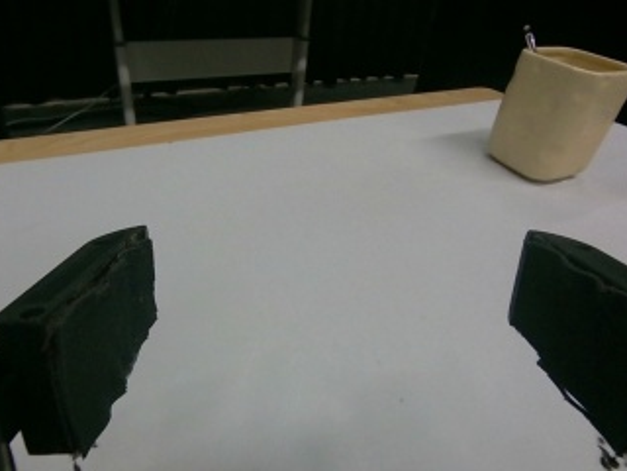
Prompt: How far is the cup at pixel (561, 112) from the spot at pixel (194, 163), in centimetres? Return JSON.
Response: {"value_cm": 33.6}

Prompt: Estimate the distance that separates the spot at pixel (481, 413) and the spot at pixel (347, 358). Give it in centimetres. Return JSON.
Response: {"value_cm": 7.2}

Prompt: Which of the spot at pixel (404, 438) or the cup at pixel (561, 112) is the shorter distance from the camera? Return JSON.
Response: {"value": "spot at pixel (404, 438)"}

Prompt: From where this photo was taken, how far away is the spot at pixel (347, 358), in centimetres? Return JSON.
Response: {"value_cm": 23.5}

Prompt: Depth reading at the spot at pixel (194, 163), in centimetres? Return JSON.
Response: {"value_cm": 38.7}

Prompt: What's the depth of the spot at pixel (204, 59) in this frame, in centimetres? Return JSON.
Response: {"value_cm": 167.8}

